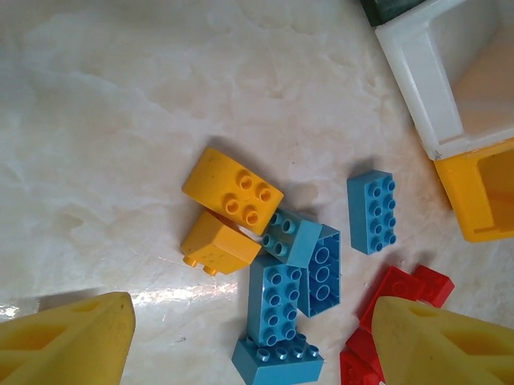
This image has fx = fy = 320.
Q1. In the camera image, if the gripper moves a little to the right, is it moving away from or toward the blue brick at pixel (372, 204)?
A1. toward

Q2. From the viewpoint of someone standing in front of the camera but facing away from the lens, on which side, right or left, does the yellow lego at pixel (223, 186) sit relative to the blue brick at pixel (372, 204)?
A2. left

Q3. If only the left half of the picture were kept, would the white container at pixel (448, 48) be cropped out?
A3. yes

